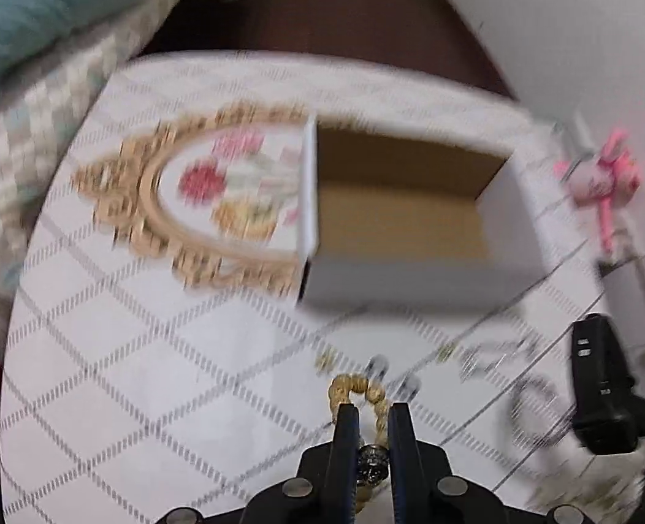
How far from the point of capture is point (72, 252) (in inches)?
10.37

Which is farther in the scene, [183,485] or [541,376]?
[541,376]

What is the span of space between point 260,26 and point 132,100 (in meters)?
1.174

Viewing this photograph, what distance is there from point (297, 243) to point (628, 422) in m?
0.255

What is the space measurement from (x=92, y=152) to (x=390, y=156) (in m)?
0.285

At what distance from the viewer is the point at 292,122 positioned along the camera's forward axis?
0.363m

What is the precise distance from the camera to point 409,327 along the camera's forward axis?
277 millimetres

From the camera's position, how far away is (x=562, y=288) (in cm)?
32.2

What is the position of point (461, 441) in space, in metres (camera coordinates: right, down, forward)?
(0.100, 0.130, 0.238)

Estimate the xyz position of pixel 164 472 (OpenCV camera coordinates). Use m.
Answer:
(-0.108, 0.130, 0.201)

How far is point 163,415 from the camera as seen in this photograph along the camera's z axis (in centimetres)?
21.9

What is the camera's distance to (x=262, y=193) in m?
0.314

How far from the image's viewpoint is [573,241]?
14.06 inches

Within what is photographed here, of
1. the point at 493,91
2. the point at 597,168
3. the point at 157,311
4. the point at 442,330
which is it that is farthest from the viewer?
the point at 493,91

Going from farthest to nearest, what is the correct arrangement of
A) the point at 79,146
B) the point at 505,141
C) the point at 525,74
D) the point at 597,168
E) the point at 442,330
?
the point at 525,74 → the point at 597,168 → the point at 505,141 → the point at 79,146 → the point at 442,330

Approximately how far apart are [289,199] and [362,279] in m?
0.113

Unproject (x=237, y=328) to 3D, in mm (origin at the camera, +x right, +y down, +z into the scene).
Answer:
(-60, 45, 257)

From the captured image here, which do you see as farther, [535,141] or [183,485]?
[535,141]

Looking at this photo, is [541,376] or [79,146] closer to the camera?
[541,376]

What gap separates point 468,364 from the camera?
26.9cm

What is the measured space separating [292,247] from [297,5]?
1.596 m

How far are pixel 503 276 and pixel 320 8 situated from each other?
5.428 ft

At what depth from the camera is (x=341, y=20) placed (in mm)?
1374
